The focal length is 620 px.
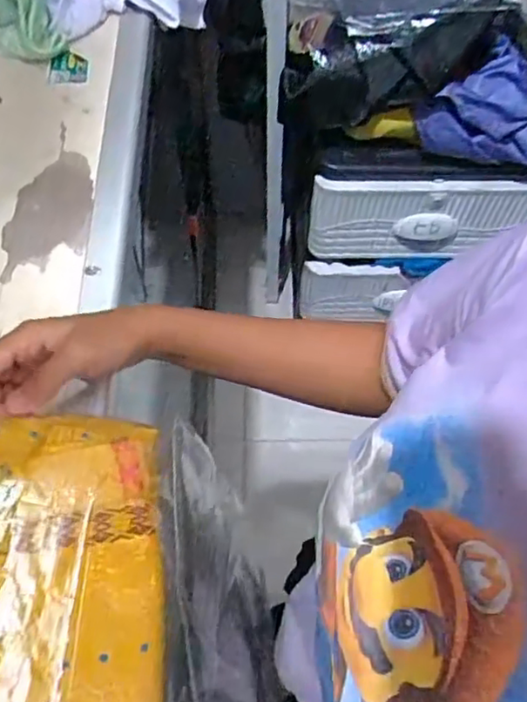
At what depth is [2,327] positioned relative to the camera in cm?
47.4

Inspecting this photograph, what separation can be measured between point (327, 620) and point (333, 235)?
820 millimetres

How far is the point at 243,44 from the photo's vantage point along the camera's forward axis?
0.998m

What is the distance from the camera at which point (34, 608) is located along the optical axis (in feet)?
1.103

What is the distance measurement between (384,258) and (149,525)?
2.799 feet

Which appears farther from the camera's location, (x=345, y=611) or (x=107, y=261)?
(x=107, y=261)

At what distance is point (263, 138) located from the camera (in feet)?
4.111

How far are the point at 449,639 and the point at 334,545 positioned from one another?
0.085 metres

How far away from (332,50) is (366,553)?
2.376 feet

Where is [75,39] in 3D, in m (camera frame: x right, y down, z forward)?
(-0.186, -0.308, 0.614)

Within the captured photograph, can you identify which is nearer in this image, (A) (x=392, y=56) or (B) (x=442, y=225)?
(A) (x=392, y=56)

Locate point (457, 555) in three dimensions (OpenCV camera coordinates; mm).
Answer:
(89, 94, 287)

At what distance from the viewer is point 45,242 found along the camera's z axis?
0.510 m

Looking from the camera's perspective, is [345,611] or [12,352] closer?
[345,611]

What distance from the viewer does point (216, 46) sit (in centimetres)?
99.4

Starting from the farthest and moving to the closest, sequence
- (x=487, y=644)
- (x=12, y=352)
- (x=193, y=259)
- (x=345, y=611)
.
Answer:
1. (x=193, y=259)
2. (x=12, y=352)
3. (x=345, y=611)
4. (x=487, y=644)

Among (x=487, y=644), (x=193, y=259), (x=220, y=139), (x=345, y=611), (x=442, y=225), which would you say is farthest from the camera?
(x=193, y=259)

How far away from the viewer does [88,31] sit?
630 millimetres

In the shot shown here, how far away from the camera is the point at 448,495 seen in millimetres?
295

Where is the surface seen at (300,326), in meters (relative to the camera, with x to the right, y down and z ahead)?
(0.028, -0.019, 0.473)

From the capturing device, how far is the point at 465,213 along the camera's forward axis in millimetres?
1006

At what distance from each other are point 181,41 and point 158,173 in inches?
14.32

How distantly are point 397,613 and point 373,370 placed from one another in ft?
0.658
